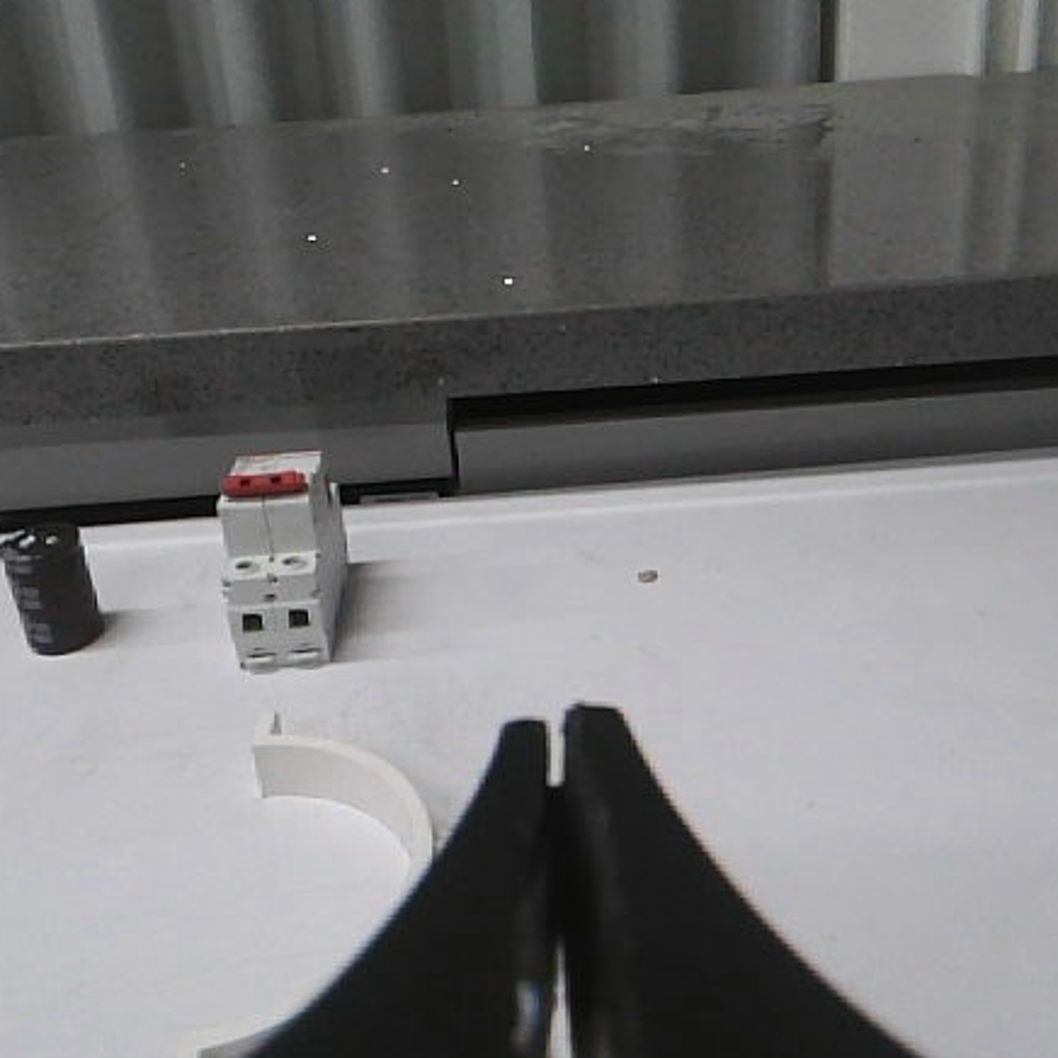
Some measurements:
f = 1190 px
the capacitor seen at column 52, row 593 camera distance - 48.0 centimetres.
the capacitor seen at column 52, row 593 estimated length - 5.3 centimetres.
